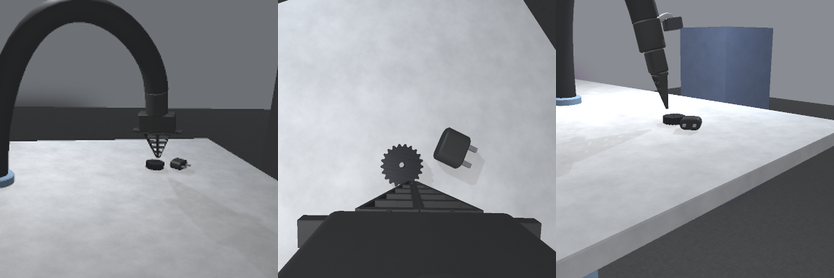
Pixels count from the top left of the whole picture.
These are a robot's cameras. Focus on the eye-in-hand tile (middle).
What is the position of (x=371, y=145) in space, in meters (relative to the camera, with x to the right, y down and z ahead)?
(-0.060, 0.008, 0.198)

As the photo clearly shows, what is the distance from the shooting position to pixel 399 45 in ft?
0.732

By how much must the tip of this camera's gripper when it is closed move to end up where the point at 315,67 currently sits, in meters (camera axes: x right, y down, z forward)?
(-0.131, -0.144, 0.032)

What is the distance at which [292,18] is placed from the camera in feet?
0.659

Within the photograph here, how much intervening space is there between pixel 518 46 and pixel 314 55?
306 millimetres

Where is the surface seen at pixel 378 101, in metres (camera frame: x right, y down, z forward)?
(-0.053, -0.051, 0.207)

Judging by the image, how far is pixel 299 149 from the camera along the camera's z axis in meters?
0.181

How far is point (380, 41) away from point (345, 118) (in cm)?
12.2

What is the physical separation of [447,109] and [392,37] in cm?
13.4

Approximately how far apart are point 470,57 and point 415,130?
142mm

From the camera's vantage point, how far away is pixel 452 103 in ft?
0.740

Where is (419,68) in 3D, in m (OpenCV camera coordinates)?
(0.003, -0.103, 0.224)

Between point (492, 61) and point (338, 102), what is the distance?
236 mm

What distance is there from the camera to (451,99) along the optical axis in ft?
0.741

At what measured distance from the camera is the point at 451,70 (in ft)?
0.762

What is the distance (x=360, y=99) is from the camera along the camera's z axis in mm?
203

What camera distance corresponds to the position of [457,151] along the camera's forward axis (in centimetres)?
19.1

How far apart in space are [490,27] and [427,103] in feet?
0.542

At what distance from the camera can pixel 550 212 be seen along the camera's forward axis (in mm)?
229
